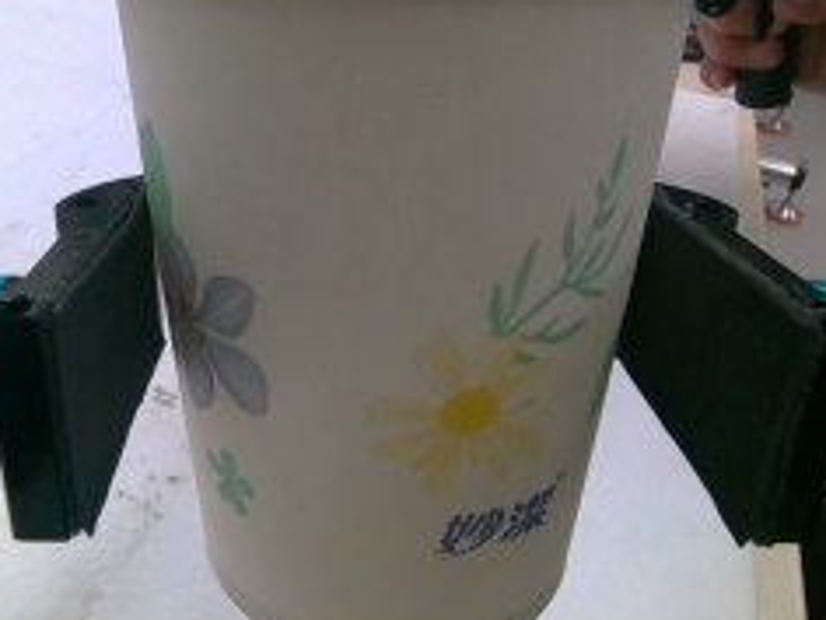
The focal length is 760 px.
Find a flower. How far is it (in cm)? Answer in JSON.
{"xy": [470, 425], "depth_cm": 8.2}
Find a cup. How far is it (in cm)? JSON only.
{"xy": [404, 85], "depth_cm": 6.7}
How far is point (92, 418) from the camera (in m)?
0.08
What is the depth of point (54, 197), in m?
0.32
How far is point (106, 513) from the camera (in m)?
0.19
